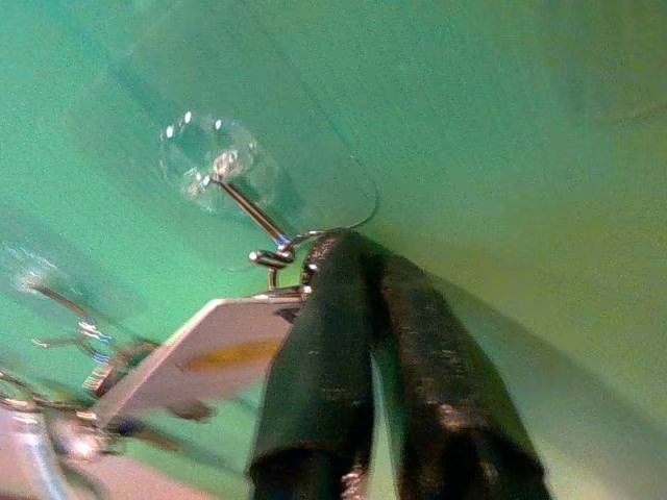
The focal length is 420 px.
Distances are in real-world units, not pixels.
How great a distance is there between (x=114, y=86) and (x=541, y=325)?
11.1 cm

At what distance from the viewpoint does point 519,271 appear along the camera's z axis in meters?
0.095

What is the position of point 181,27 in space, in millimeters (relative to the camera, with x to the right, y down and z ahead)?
(-26, -38, 73)

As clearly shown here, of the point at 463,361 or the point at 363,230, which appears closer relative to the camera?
the point at 463,361

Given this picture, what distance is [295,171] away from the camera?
0.299 ft

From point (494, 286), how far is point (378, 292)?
3.6cm

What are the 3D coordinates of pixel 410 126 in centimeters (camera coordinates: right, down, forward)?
(1.4, -2.2, 7.8)

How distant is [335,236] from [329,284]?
0.015 m

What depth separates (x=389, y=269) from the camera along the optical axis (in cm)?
8.0

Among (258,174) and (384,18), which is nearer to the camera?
(384,18)

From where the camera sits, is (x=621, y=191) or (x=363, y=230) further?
(x=363, y=230)

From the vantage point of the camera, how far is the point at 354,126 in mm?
80

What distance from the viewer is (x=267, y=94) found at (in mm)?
80

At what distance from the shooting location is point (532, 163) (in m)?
0.076

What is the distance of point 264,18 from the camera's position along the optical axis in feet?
0.228

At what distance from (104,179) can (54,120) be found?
0.054 ft

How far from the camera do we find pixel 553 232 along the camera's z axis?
0.086 meters

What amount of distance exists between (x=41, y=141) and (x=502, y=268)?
11.1 centimetres

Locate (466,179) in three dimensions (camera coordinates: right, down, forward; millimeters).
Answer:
(26, -13, 83)

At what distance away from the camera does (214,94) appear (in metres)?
0.082
